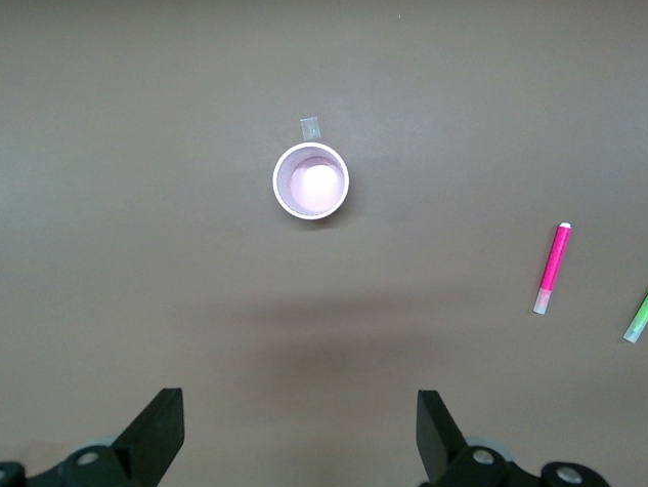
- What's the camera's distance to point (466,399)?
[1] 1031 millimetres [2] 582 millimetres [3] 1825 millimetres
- 2
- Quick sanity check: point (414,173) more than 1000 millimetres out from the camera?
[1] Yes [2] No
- 2
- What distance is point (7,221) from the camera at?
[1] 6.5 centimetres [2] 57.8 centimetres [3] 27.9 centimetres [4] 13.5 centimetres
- 2
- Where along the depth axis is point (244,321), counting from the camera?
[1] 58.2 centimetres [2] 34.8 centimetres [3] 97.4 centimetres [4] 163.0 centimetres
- 1
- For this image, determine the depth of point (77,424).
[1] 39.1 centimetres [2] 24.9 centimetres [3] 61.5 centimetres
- 3
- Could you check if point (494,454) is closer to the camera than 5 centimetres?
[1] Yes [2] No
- 2
